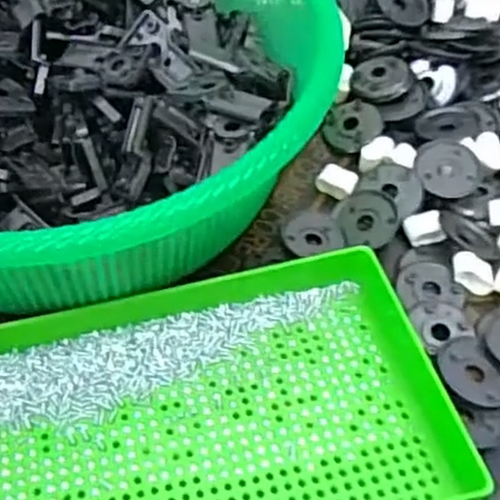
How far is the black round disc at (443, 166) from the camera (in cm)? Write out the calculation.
Opposite edges: (413, 169), (482, 169)
Actual size ≈ 4.4 cm
Size in the image = 482 − 413 = 69 px
Focal length ≈ 730 px
Depth = focal length × actual size / size in the image = 730 × 4.4 / 69 = 46.6 cm
